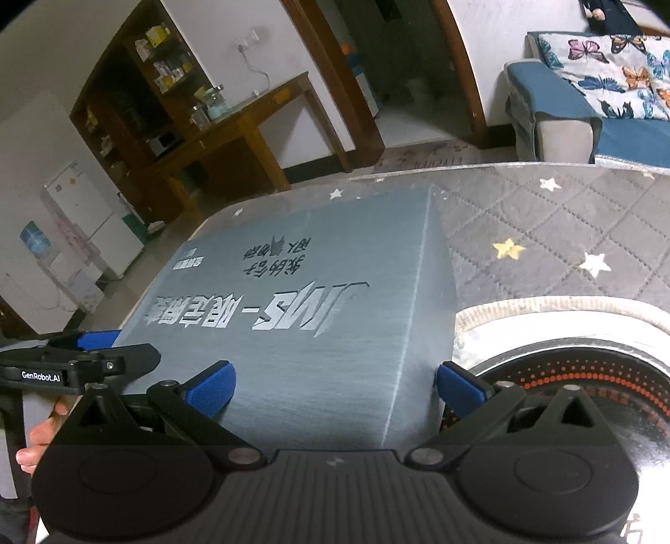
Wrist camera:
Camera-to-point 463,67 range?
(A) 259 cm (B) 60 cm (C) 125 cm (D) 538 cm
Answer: C
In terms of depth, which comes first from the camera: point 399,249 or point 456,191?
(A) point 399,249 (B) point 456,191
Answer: A
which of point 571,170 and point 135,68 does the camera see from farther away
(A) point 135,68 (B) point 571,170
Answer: A
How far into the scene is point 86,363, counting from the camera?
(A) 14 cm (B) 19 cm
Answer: A
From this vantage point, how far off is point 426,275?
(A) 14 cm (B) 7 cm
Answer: A
